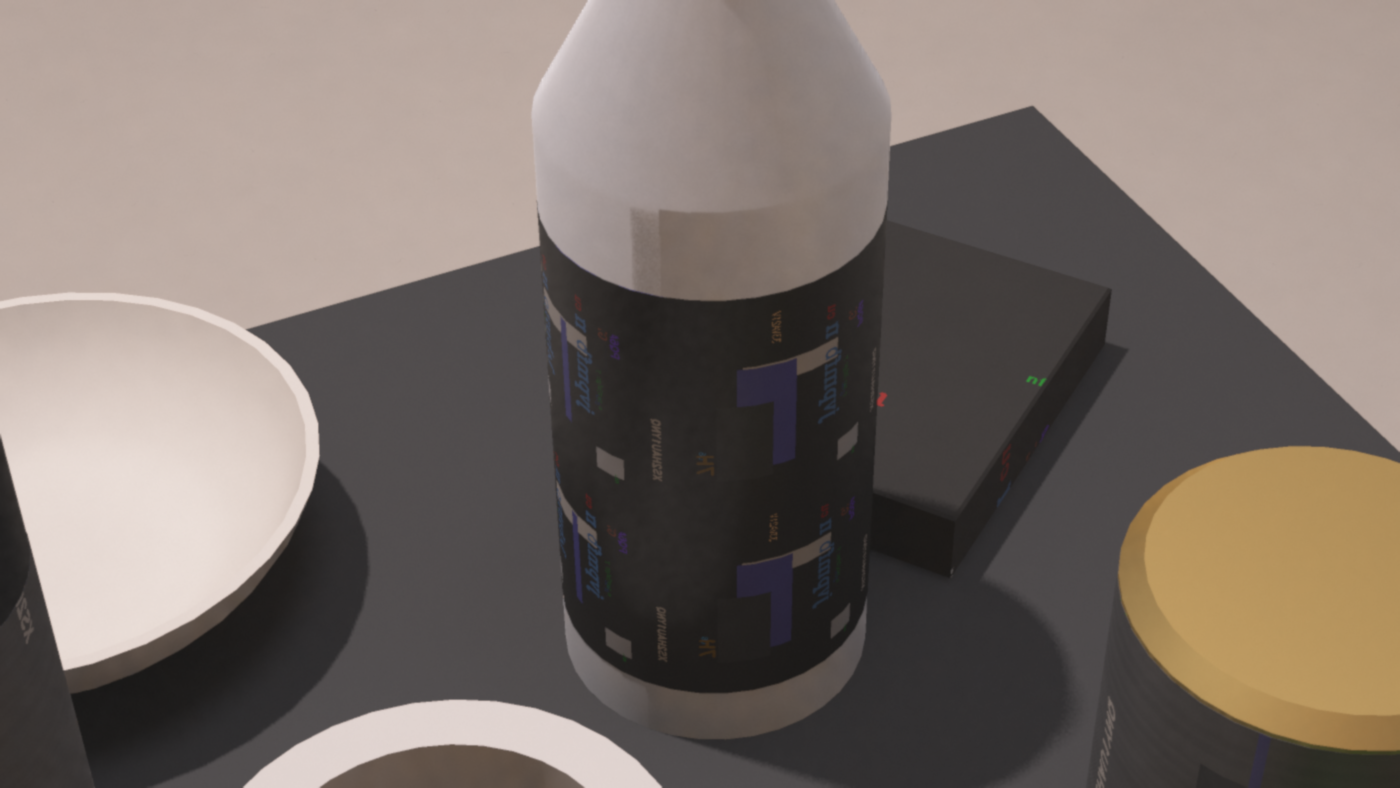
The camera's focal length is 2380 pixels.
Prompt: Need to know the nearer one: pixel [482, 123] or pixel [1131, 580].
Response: Pixel [1131, 580] is closer to the camera.

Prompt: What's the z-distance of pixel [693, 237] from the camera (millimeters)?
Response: Estimated at 439 millimeters.

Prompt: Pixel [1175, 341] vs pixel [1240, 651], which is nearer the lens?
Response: Pixel [1240, 651] is nearer.

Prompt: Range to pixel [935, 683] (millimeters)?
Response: Estimated at 541 millimeters.

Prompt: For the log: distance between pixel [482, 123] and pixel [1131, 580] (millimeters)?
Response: It's about 1535 millimeters.

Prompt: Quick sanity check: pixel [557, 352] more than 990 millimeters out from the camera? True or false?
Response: False

